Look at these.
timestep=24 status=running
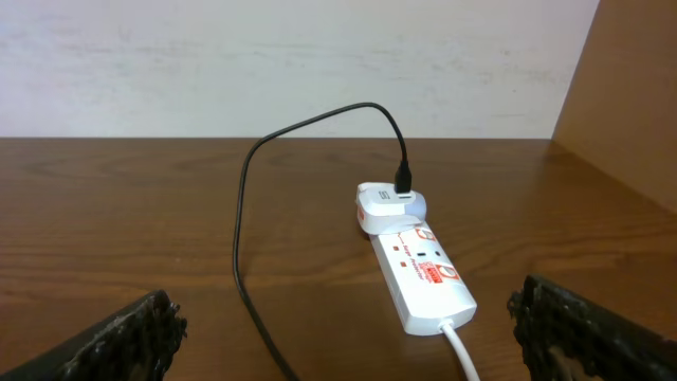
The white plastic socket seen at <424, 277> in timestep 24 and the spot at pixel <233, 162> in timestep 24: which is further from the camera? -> the spot at pixel <233, 162> in timestep 24
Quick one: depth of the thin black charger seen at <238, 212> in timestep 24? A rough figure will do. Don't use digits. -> three hundred eighty-seven millimetres
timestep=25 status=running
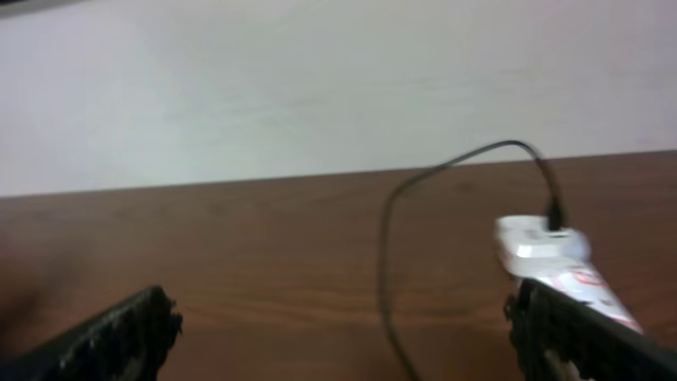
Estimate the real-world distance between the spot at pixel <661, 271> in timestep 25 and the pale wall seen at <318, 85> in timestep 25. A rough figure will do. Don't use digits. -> four hundred eighty-two millimetres
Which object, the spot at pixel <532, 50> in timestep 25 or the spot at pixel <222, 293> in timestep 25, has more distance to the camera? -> the spot at pixel <532, 50> in timestep 25
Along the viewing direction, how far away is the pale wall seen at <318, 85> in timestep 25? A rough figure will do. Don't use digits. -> five hundred sixty-two millimetres
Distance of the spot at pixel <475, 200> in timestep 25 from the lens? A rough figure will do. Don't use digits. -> four hundred seventy-seven millimetres
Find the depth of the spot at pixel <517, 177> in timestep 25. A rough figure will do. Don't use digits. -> five hundred twelve millimetres
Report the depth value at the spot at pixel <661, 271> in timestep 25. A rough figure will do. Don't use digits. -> three hundred twenty-six millimetres
